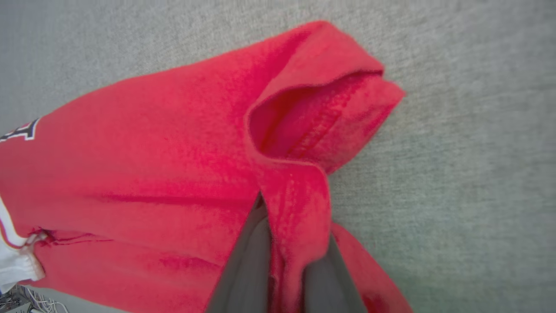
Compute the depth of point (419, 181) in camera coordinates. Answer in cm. 8.0cm
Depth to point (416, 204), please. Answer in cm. 8.2cm
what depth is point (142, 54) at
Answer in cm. 12.0cm
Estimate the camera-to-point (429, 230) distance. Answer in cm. 8.2cm
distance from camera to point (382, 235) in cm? 8.8cm
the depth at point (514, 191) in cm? 7.0cm
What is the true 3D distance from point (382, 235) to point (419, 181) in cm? 2.7cm
